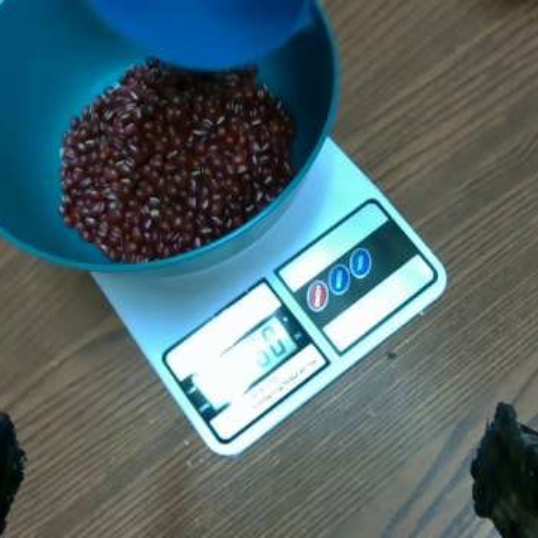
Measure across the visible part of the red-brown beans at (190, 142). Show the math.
True span ~ 12.2 cm
Edges: (80, 238), (259, 84)
Span in the image = sqrt((259 - 80)**2 + (238 - 84)**2) = 236 px
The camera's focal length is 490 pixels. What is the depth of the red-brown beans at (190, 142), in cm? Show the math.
Distance = focal length * true span / span in the image = 490 * 12.2 / 236 = 25.3 cm
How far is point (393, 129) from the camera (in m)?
0.298
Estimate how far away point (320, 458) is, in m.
0.247
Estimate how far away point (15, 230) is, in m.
0.195
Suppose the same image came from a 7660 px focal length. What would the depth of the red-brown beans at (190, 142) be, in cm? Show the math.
Distance = focal length * true span / span in the image = 7660 * 12.2 / 236 = 396.0 cm
